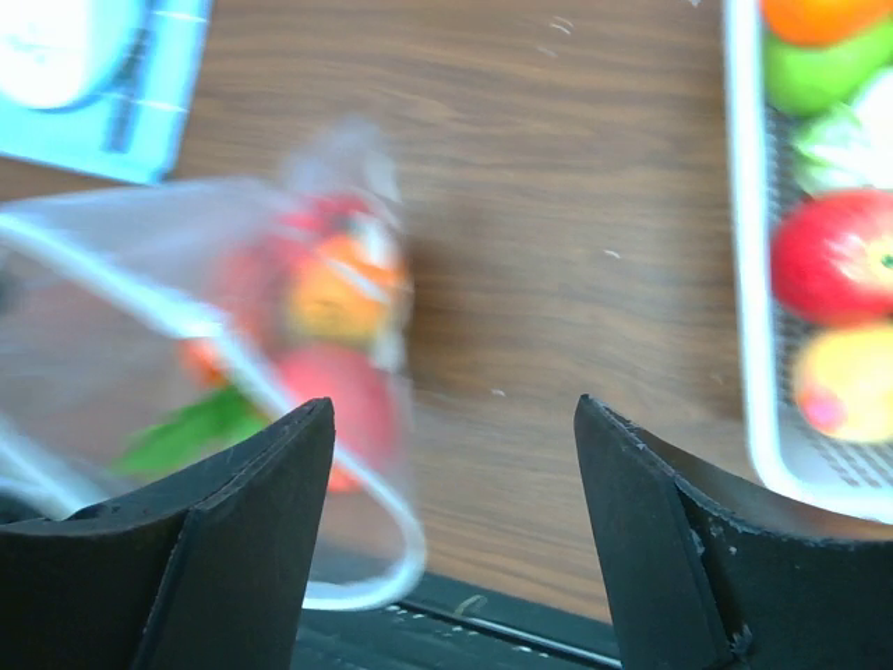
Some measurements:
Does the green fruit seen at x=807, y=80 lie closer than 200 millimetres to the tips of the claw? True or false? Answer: False
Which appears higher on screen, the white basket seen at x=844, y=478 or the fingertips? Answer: The fingertips
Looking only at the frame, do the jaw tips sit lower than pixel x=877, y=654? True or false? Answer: False
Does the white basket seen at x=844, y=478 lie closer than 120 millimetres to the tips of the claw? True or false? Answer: False
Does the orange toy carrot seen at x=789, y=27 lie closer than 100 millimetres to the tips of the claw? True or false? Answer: False
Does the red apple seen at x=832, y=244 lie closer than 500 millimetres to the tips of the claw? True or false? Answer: True
